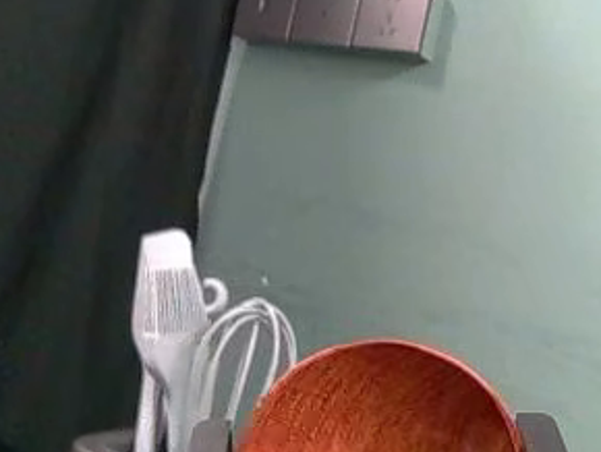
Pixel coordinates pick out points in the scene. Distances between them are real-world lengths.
[INFO] the spot at pixel (589,361) to the spot at pixel (5,11) straight line: 68.8 centimeters
[INFO] range to the spot at pixel (382,86): 93.0 centimeters
[INFO] the spot at pixel (299,353) camera depth: 98.0 centimeters
[INFO] the spot at pixel (287,419) to the spot at pixel (280,444) dist: 0.5 centimeters
